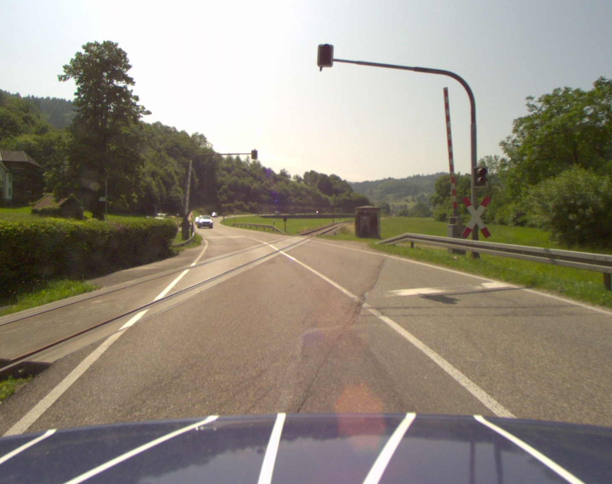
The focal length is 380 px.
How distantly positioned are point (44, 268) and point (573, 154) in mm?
36216

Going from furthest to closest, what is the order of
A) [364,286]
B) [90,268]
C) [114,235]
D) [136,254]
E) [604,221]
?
[604,221]
[136,254]
[114,235]
[90,268]
[364,286]

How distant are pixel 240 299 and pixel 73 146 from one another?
2102 inches

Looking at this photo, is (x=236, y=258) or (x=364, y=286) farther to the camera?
(x=236, y=258)

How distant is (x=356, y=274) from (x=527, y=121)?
28580 mm

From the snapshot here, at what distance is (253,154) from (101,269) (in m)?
16.7

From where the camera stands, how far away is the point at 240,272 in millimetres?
11366

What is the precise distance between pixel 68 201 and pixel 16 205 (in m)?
19.9

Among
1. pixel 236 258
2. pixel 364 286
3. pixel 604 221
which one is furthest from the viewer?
pixel 604 221

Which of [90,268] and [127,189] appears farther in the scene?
[127,189]

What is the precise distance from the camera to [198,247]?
19909 mm

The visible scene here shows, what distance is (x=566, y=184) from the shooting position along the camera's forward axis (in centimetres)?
2289

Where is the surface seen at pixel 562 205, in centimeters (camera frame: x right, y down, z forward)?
(1462, -214, 2305)

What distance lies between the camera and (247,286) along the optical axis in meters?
9.01

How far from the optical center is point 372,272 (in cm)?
1058

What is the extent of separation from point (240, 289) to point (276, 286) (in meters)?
0.85

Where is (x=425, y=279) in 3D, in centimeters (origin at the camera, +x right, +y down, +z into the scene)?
(276, 86, 935)

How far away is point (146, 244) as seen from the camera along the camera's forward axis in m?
13.2

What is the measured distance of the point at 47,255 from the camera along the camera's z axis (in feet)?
28.4

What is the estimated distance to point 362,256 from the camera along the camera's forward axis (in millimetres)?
14098

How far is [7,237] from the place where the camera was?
24.2 ft

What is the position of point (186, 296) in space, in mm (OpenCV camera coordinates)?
(-2578, 1134, 8013)

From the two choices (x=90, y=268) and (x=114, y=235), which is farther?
(x=114, y=235)
